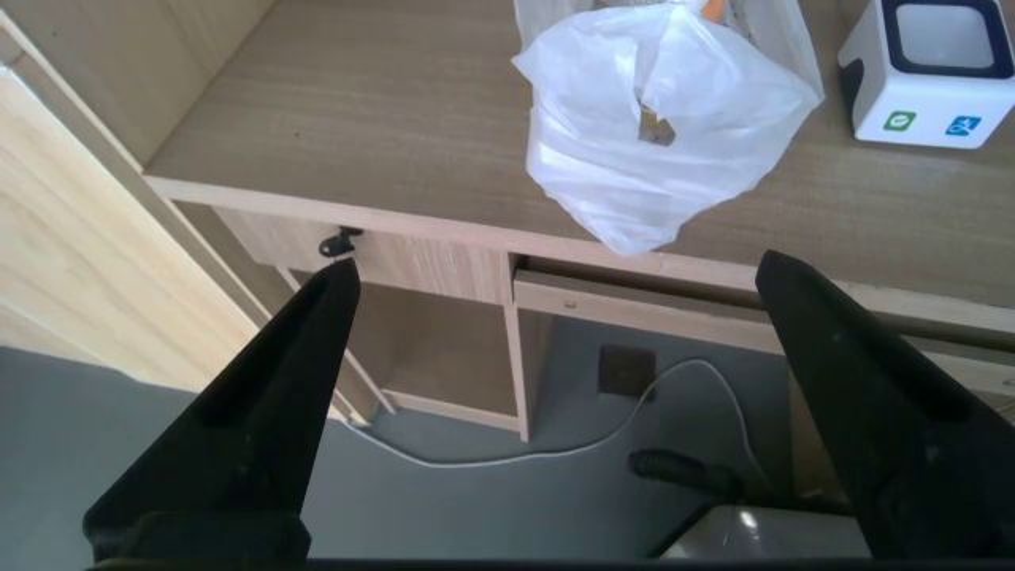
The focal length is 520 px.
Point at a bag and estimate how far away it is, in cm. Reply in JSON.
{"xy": [671, 111], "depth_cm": 26.9}
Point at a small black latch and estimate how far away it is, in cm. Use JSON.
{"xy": [337, 246], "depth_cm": 45.0}
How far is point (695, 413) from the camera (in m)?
1.014
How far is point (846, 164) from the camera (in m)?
0.414
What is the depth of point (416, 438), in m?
1.016
